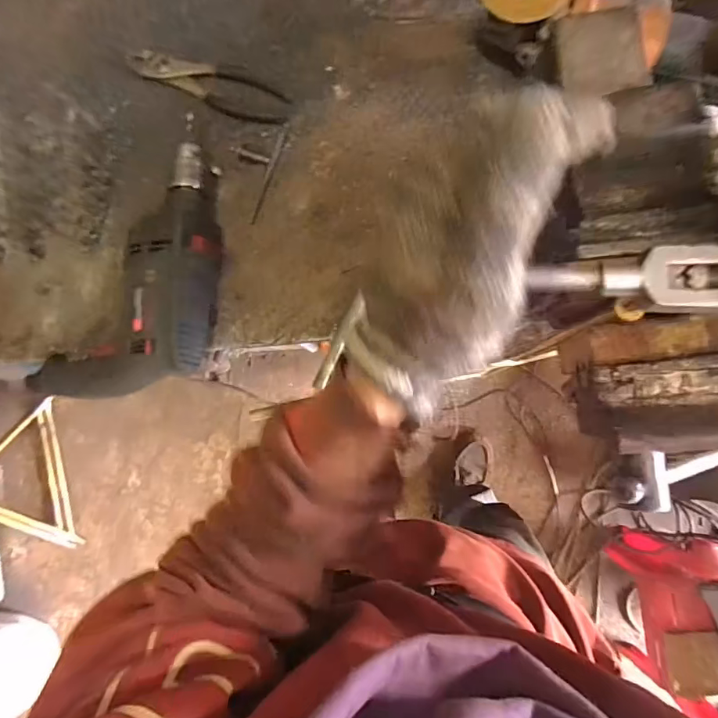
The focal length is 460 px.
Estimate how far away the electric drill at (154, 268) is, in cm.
49.0
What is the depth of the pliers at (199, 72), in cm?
52.3
